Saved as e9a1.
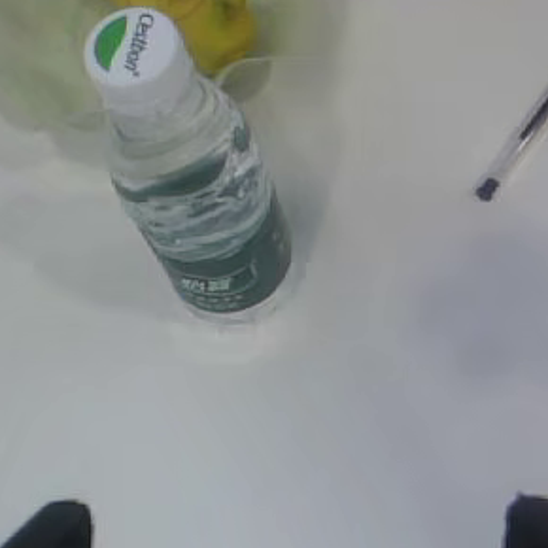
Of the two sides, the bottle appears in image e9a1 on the left.
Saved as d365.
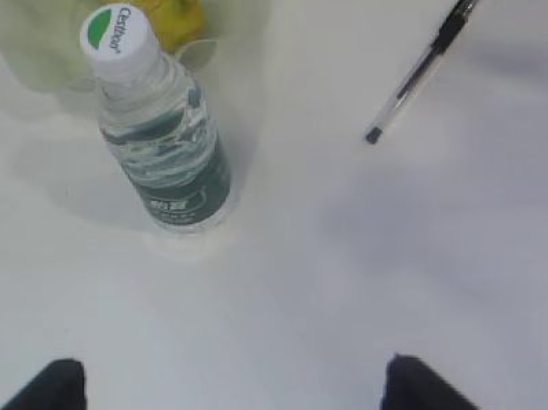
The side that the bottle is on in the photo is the left.
